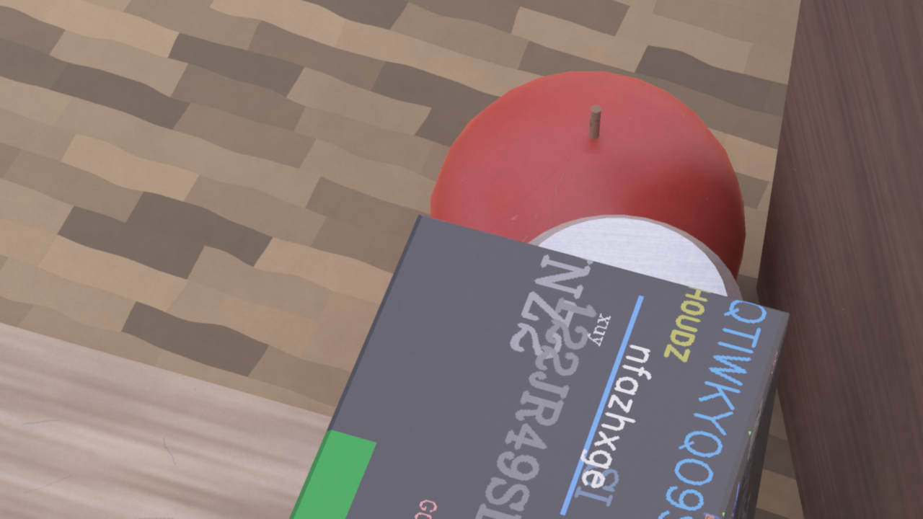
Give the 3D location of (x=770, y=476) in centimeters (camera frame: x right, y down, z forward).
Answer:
(7.8, 5.5, 76.7)

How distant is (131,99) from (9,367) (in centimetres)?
9.5

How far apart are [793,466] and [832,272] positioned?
0.085m

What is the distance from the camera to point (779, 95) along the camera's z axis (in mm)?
843

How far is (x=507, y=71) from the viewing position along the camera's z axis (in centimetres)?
84.7

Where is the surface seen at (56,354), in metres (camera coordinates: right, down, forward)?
(-0.105, 0.025, 0.785)

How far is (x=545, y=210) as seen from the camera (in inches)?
28.76

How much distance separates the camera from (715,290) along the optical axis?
0.633 metres

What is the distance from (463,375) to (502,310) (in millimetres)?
13

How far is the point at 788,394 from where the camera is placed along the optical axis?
2.513 ft

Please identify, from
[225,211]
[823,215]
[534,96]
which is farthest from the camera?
[225,211]

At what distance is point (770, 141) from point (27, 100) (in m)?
0.205

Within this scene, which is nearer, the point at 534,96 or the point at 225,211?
the point at 534,96

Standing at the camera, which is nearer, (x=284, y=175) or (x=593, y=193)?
(x=593, y=193)

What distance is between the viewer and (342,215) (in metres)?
0.815

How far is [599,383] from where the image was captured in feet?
1.401

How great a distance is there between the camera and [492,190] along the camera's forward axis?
0.737 m

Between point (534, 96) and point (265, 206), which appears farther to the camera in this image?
point (265, 206)

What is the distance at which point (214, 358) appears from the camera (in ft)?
2.580

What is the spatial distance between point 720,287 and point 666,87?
217mm

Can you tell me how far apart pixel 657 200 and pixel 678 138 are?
0.020 meters

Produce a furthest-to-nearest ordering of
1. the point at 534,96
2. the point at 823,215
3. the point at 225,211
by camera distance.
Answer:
the point at 225,211, the point at 534,96, the point at 823,215

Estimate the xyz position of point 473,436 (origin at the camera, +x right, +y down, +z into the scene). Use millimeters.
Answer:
(2, 25, 421)
